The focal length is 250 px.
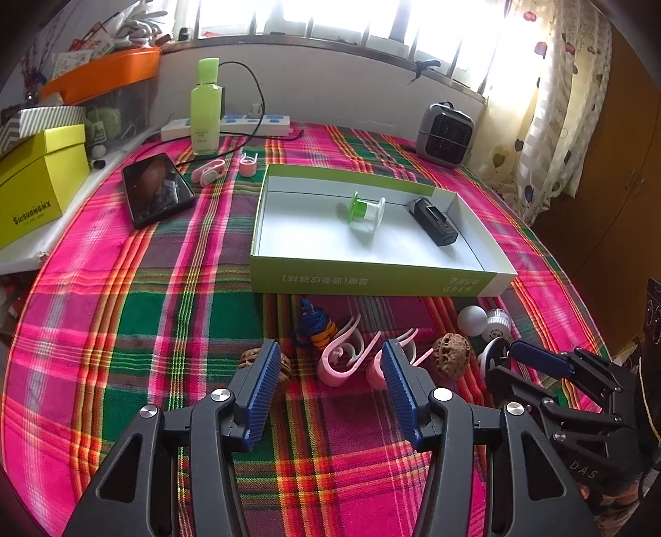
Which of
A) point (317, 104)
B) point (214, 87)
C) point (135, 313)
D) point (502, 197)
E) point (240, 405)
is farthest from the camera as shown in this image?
point (502, 197)

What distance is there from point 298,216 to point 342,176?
7.1cm

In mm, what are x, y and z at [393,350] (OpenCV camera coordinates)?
(27, 30, 103)

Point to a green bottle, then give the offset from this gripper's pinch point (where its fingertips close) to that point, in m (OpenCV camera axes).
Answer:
(205, 112), offset (-0.175, -0.273, 0.139)

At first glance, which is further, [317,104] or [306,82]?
[317,104]

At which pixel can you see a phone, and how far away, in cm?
(157, 194), 21.9 cm

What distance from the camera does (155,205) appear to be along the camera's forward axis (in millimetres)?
209

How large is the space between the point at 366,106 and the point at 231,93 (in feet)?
1.140

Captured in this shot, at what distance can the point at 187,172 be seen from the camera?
0.277 m

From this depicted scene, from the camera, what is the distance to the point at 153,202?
21.1 cm

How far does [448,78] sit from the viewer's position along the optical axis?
49.8 cm

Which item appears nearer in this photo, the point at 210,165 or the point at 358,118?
the point at 210,165

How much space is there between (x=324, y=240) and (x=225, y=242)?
0.087 m

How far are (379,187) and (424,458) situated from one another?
268mm

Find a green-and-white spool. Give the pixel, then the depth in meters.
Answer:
(366,211), 0.234 meters

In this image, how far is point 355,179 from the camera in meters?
0.267

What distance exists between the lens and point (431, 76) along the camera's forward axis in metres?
0.493

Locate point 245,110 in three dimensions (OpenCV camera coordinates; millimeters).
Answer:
(-210, -420, 500)

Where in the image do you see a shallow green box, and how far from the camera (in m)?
(372, 281), 0.178 m

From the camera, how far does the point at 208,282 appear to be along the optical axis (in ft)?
0.571

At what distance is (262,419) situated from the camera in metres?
0.079
